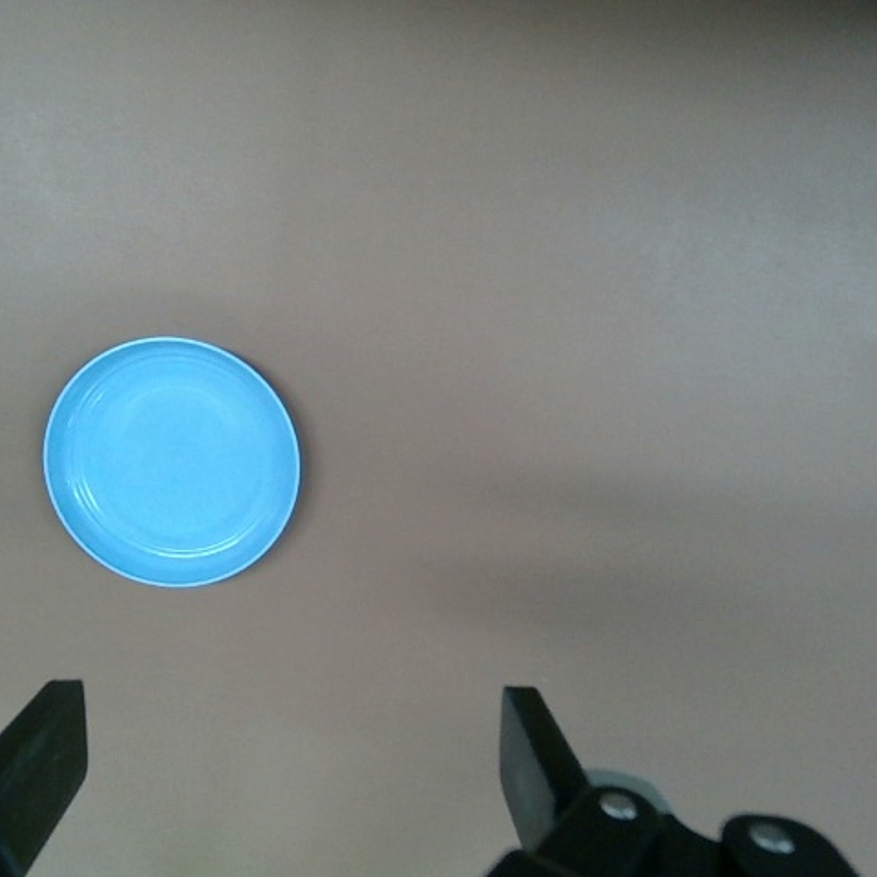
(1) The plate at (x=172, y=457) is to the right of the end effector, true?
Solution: no
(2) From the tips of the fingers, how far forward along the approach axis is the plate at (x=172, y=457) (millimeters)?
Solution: around 398 mm
